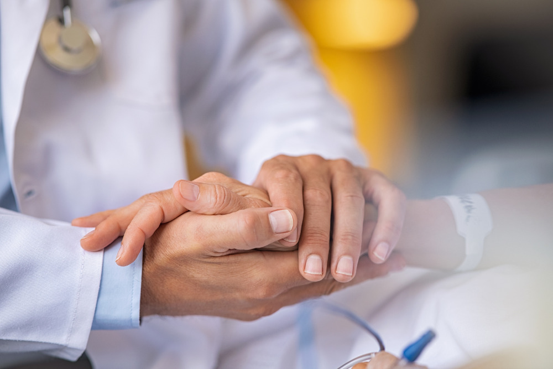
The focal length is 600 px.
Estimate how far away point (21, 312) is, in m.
0.381
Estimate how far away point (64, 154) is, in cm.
50.9
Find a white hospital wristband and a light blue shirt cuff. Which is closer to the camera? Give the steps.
White hospital wristband: at (471, 225), depth: about 45.3 cm
Light blue shirt cuff: at (118, 293), depth: about 39.8 cm
Depths: 39.8 < 45.3
Closer to the camera: light blue shirt cuff
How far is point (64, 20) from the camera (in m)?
0.519
